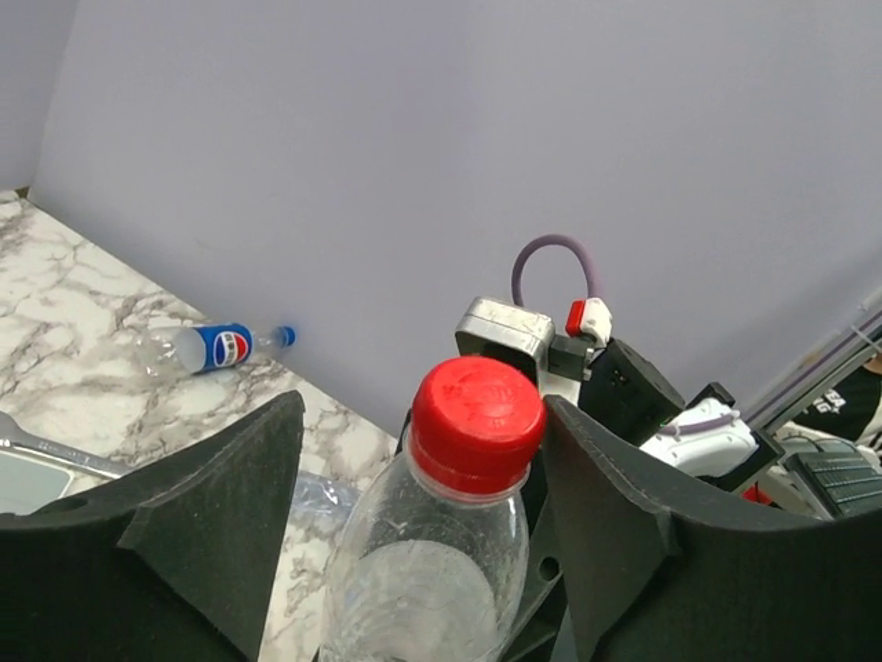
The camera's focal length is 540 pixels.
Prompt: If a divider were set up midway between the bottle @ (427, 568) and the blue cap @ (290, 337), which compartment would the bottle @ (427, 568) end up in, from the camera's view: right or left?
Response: right

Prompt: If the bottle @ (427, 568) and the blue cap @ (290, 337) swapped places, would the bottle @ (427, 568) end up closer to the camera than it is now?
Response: no

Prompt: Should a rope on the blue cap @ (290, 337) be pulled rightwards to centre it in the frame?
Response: yes

